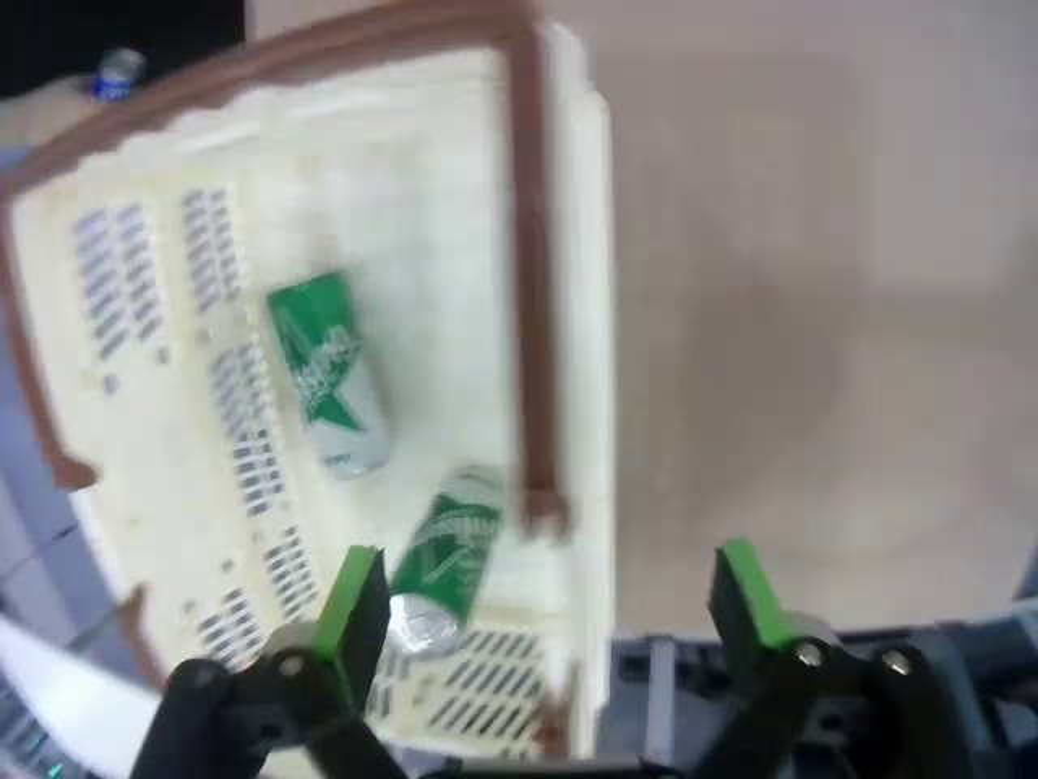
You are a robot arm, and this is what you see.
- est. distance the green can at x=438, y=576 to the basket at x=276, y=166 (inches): 11.0
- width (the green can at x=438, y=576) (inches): 1.8
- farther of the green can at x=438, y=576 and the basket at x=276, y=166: basket
